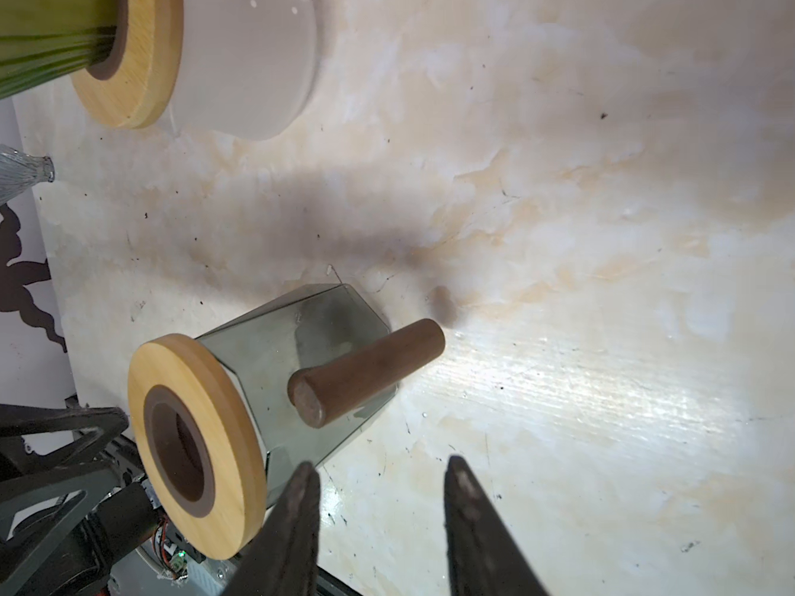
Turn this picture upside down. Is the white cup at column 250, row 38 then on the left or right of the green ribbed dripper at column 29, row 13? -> left
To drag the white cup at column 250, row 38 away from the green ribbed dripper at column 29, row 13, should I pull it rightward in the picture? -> yes
